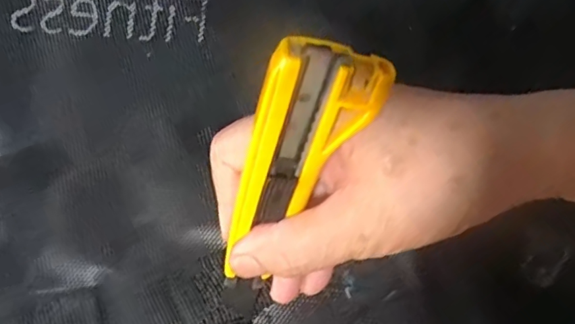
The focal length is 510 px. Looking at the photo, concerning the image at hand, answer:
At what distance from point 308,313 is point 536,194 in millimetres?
133

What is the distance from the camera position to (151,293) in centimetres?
27.3

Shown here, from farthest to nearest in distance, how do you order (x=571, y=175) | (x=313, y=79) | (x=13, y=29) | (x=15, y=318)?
(x=13, y=29), (x=15, y=318), (x=571, y=175), (x=313, y=79)

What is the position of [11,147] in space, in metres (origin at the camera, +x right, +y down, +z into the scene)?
(-0.158, -0.008, 0.292)

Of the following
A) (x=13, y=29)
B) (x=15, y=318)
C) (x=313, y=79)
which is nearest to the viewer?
(x=313, y=79)

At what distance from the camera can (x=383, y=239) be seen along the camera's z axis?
7.64 inches

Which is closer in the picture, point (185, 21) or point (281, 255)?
point (281, 255)

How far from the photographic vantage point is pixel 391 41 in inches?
12.29

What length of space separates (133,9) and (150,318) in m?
0.179

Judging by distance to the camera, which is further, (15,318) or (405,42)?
(405,42)

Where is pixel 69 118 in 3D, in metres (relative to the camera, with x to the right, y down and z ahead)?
(-0.127, -0.025, 0.297)

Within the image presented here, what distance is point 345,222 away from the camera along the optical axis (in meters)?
0.196

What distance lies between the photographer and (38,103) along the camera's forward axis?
297 mm

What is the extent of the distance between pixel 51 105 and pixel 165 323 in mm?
142

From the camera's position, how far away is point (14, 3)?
30.1 cm

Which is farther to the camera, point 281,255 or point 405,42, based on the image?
point 405,42

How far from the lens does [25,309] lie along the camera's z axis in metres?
0.267

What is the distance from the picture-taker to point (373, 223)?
0.193 m

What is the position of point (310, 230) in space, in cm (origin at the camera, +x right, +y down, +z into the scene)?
(0.9, 2.7, 20.1)

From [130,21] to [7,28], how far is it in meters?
0.071

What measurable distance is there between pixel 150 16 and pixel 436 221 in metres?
0.209

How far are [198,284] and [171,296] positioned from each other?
0.016m

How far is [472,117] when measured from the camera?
0.631 ft
